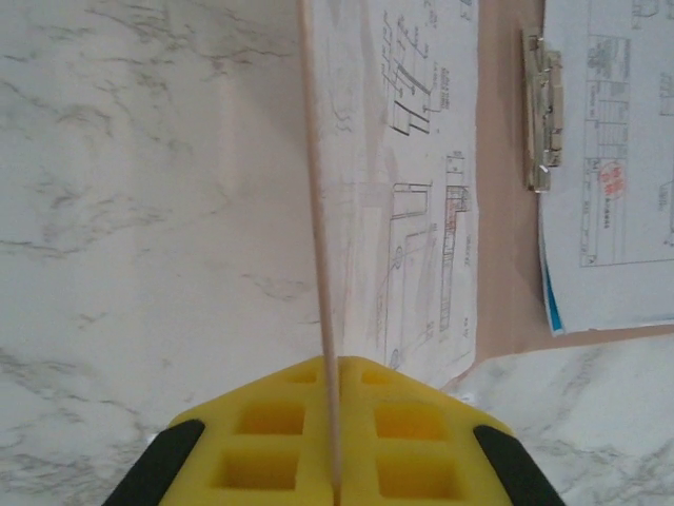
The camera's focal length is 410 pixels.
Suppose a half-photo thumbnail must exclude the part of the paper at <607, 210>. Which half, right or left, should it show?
left
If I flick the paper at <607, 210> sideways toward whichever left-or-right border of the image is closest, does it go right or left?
right
